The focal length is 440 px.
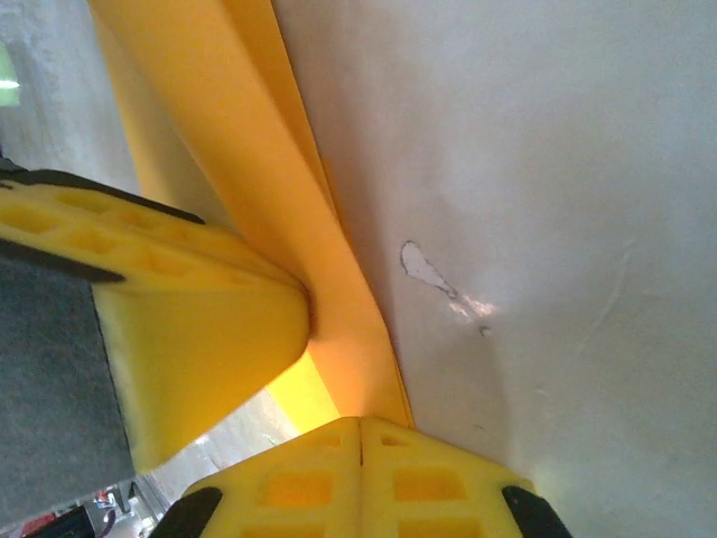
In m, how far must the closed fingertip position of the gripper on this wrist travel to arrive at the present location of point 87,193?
0.082

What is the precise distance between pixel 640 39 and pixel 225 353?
73 millimetres

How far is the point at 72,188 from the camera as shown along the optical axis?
99mm

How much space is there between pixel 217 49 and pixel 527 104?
2.48 inches

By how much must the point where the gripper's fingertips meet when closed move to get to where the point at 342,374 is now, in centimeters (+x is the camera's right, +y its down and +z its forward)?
(-0.4, -1.4, 0.0)

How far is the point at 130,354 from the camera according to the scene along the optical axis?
0.218 feet

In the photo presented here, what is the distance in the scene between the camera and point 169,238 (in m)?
0.094

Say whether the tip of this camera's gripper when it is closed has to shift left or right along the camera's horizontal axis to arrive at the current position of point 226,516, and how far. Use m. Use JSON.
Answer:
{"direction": "left", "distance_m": 0.018}

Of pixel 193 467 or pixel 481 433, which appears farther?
pixel 193 467

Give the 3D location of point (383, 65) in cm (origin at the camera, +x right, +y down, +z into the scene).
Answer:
(0.4, -3.2, 6.6)

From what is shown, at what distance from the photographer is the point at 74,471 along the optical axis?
72 mm

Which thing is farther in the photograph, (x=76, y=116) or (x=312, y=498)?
(x=76, y=116)

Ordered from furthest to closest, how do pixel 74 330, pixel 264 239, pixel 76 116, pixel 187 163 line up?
pixel 76 116 → pixel 187 163 → pixel 264 239 → pixel 74 330

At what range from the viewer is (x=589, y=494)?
6.0 cm

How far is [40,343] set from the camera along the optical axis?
0.064 metres

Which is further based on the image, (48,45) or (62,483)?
(48,45)

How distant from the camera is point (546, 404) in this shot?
0.061 metres

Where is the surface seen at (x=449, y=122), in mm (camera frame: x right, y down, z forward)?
(13, -21, 61)

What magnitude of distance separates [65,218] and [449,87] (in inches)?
2.81

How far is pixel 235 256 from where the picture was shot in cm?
9.7

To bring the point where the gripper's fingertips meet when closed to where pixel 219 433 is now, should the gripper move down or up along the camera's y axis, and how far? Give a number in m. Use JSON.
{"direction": "down", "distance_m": 0.024}

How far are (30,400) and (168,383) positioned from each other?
0.78 inches

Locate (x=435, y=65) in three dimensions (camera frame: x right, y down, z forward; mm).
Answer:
(11, -29, 60)

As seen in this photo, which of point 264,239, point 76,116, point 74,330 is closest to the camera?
point 74,330

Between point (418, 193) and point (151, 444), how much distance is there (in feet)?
0.197

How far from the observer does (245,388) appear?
0.277 feet

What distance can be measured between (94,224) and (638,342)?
0.090 meters
